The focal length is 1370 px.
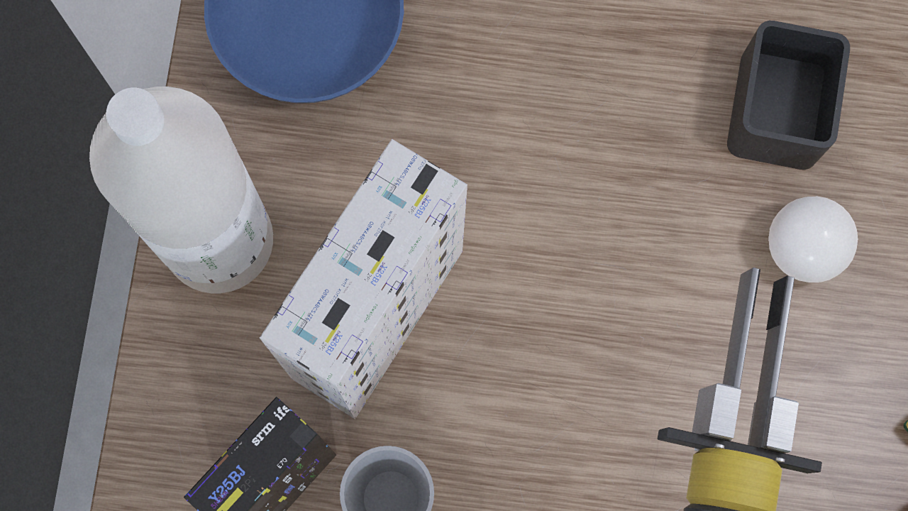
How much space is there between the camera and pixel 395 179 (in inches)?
35.23

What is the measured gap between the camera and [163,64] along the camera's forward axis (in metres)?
1.932

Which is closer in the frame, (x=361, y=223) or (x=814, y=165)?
(x=361, y=223)

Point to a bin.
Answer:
[789, 95]

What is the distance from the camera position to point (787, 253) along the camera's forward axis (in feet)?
3.409

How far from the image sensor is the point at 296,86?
1105 mm

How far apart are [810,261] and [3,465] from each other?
98.1cm

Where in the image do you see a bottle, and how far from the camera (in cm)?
(181, 187), 83.6 cm

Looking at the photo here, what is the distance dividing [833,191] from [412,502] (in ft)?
1.369

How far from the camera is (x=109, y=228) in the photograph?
1.878m

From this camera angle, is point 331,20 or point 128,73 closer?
point 331,20

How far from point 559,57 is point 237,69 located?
26.2 centimetres

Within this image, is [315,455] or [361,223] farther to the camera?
[315,455]

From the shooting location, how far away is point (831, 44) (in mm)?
1080

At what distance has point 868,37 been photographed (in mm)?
1132

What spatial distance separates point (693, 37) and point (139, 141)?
0.522 metres

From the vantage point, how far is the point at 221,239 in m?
0.939

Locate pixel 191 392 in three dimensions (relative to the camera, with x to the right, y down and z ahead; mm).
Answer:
(-204, 106, 1061)

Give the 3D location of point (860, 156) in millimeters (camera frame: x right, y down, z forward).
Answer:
(329, -80, 1109)
